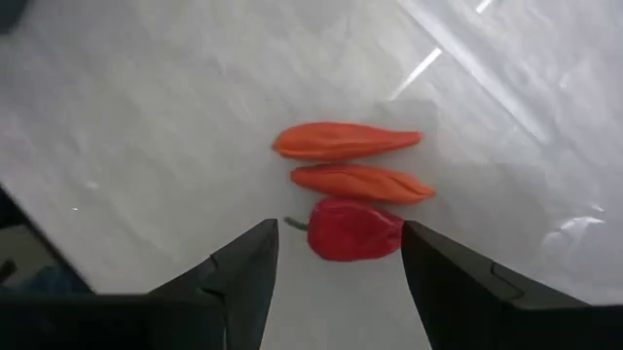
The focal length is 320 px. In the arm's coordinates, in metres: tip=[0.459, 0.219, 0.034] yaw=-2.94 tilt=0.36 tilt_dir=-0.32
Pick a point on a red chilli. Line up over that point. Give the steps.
Red chilli: at (355, 229)
Where the gripper would land: (350, 219)
Gap right in the picture ≈ 0.002 m
Gap up in the picture ≈ -0.005 m
Picture right, in the arm's axes = (cos(yaw), sin(yaw)) = (cos(-2.94), sin(-2.94)) = (-0.980, -0.200)
Picture up, in the arm's axes = (-sin(yaw), cos(yaw)) = (0.200, -0.980)
Move = gap right × picture right + gap up × picture up = 0.002 × (-0.980, -0.200) + (-0.005) × (0.200, -0.980) = (-0.003, 0.004) m
Goal = tip + move = (0.459, 0.219) + (-0.003, 0.004) = (0.456, 0.223) m
Length of the move = √((-0.003)² + 0.004²) = 0.005 m
Lined up to begin with (within 0.02 m)? 0.005 < 0.02, so yes
